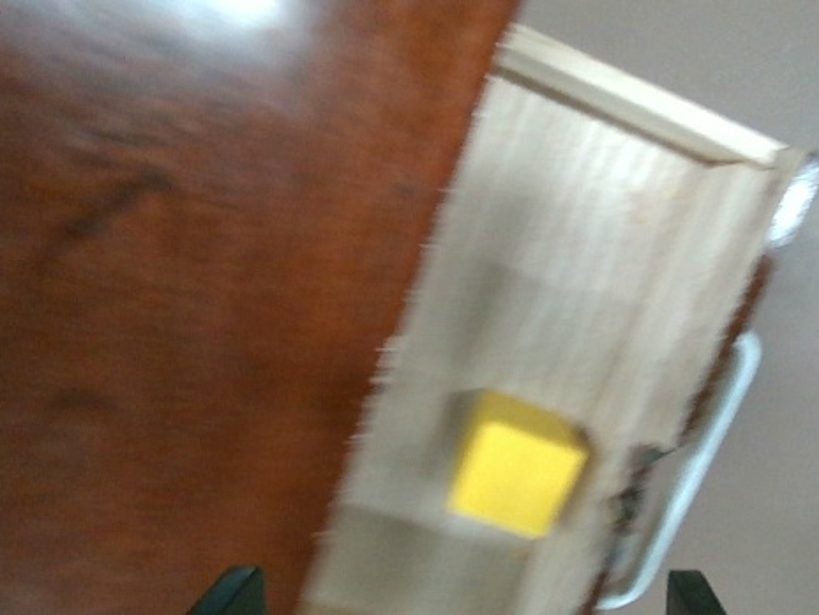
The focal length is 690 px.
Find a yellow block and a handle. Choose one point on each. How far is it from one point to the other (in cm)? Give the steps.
Yellow block: pixel (525, 455), depth ≈ 31.4 cm
Handle: pixel (698, 453), depth ≈ 31.1 cm
Difference across the image ≈ 7.9 cm
Depth difference = 31.4 - 31.1 = 0.3 cm
Distance = √(difference across the image² + depth difference²) = √(7.9² + 0.3²) = 7.9 cm
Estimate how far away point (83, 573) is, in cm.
27.8
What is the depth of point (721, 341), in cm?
29.2
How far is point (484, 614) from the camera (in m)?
0.39
